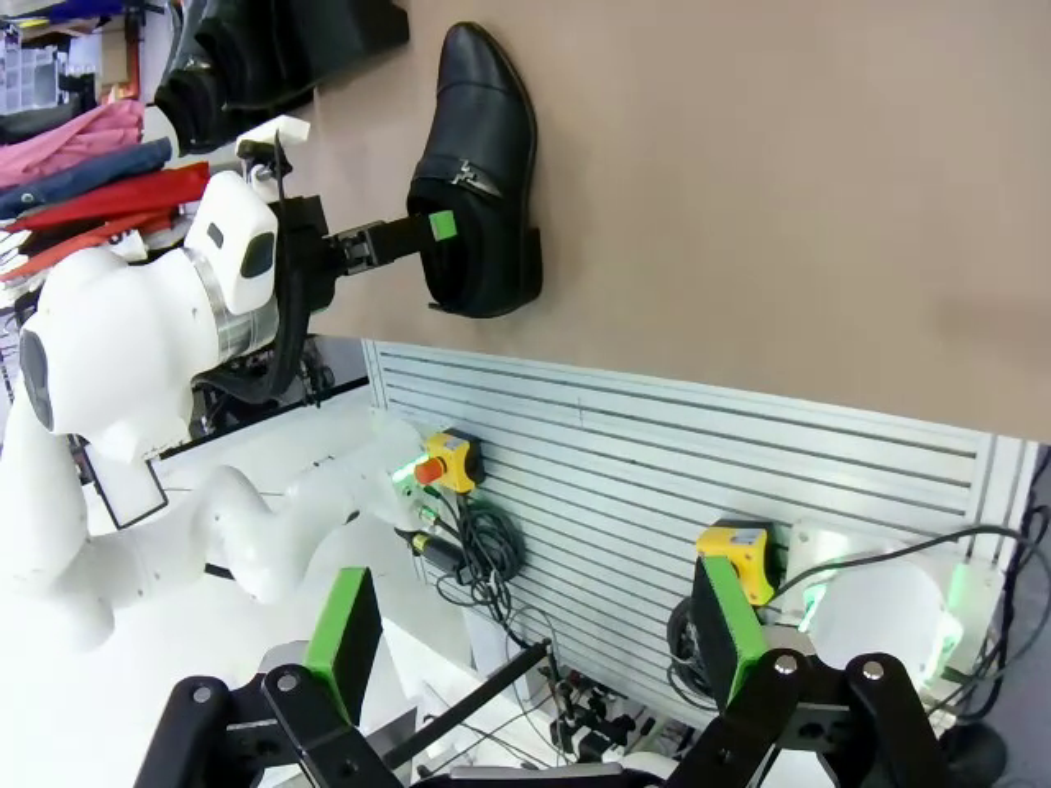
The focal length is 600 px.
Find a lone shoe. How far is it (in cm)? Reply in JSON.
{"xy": [475, 164], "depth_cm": 46.8}
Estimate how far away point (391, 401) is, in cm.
110.1
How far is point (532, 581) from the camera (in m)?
0.979
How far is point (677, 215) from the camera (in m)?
0.429
